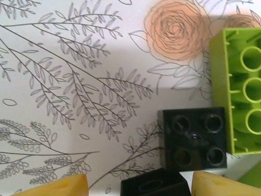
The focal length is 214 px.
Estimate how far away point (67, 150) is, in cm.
12.3
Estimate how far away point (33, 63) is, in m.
0.124
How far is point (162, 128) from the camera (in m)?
0.109
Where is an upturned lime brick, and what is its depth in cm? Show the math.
Location: (252, 104)
Edges: (244, 28), (256, 152)
Apparent span = √((256 − 244)² + (152 − 28)²) = 125 px
Real span ≈ 6.3 cm
Depth = focal length × real span / apparent span = 214 × 6.3 / 125 = 10.8 cm
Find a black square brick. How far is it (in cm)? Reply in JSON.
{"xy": [193, 137], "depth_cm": 10.7}
